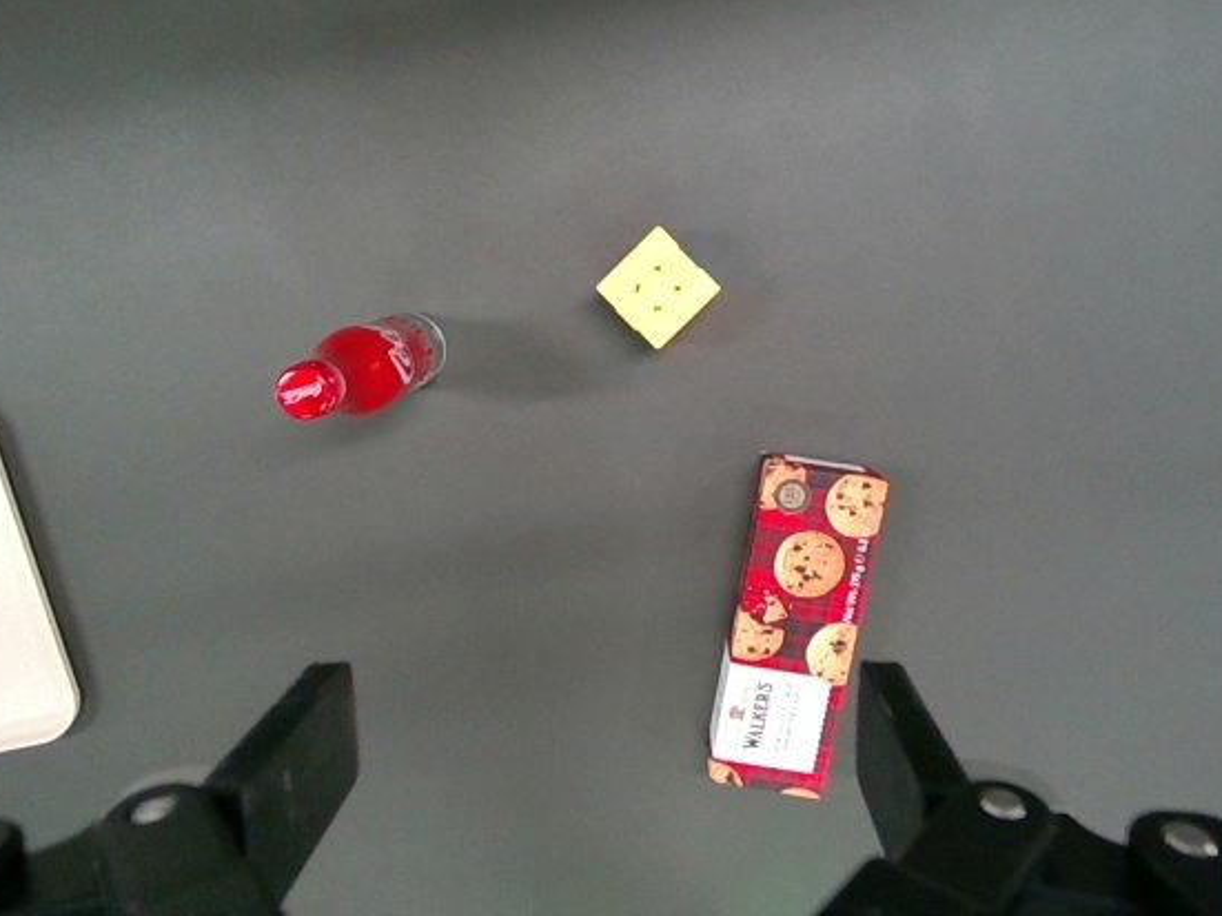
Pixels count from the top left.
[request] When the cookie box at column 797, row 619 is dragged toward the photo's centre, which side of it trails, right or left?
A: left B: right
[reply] B: right
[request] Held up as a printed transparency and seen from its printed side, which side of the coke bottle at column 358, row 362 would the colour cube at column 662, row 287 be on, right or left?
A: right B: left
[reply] A: right
